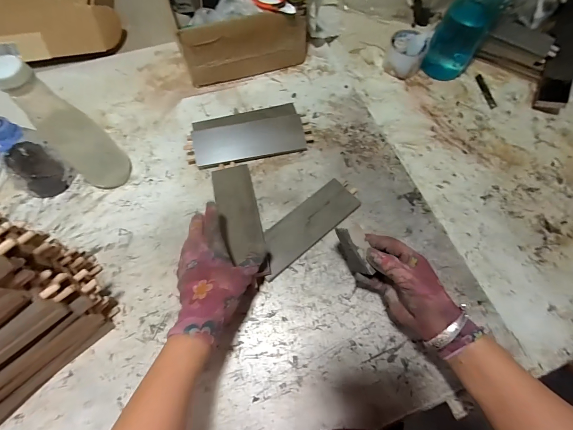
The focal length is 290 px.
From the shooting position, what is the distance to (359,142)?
57.0 cm

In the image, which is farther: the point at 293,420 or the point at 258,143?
the point at 258,143

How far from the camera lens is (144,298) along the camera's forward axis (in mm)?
443

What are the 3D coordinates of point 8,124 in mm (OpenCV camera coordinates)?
(-404, -131, 422)

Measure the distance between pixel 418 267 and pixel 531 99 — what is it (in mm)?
588

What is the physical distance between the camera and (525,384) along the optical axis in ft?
0.942

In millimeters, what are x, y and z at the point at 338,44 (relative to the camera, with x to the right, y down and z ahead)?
(126, -415, 707)

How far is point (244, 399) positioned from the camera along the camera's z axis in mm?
389

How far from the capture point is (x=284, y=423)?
1.233ft

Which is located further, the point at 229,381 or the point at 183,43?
the point at 183,43

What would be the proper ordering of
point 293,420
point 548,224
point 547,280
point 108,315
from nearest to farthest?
point 293,420
point 108,315
point 547,280
point 548,224

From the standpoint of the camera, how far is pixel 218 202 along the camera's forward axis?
0.483 meters

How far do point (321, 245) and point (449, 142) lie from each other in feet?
1.179

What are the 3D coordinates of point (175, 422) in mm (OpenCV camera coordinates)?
(-101, 188, 264)

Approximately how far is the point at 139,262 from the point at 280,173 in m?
0.281

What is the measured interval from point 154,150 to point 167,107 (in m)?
0.107

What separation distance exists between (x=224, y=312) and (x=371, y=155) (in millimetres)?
393

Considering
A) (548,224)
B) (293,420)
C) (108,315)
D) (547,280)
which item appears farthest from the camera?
(548,224)

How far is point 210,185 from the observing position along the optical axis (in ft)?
1.705

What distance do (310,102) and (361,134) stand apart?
0.425 feet

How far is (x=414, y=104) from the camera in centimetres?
63.9

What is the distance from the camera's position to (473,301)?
1.449ft

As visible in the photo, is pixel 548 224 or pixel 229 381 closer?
pixel 229 381
